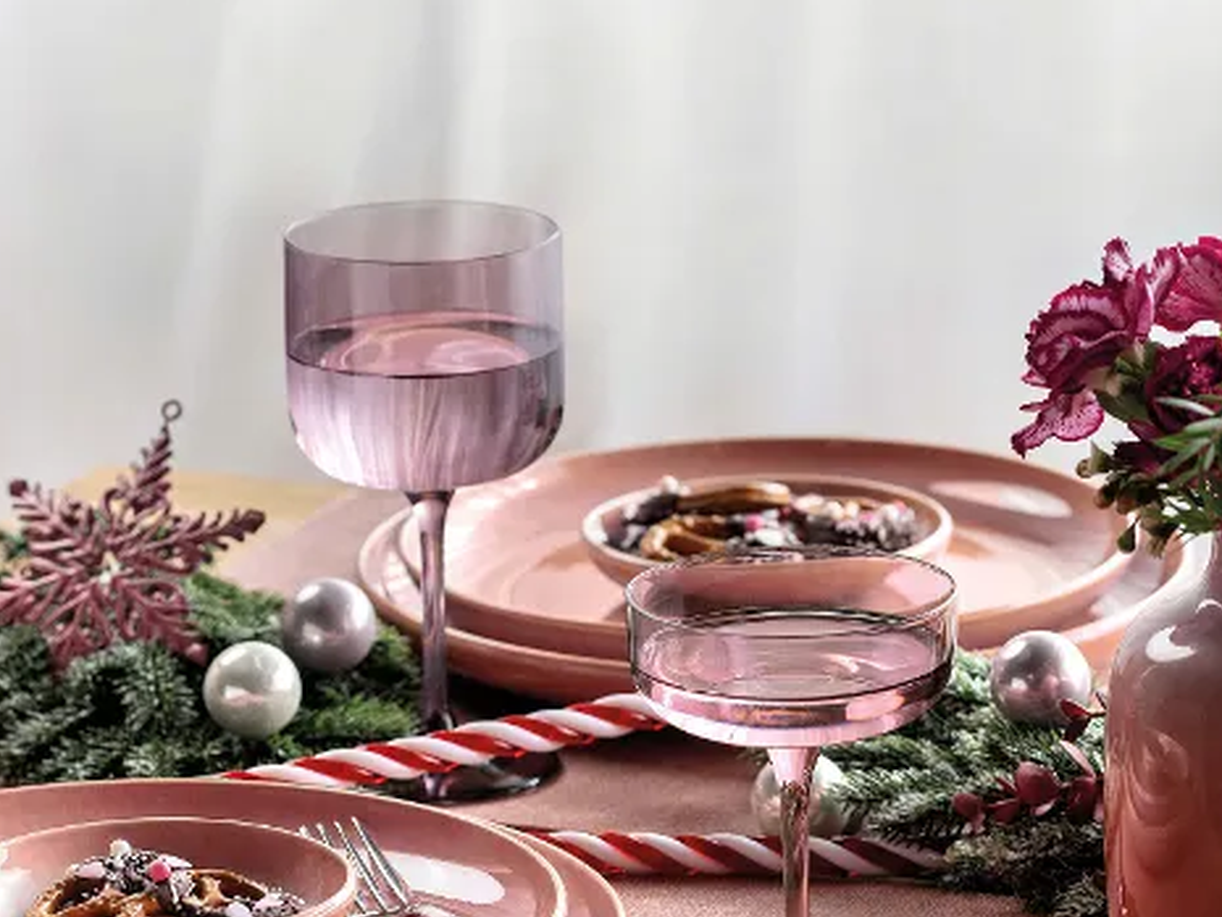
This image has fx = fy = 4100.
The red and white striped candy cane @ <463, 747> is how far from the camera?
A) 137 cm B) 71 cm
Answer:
A)
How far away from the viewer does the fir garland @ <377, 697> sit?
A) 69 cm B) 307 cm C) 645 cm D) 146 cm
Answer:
D)
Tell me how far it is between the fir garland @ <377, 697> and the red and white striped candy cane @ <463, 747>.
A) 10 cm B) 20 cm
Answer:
A)
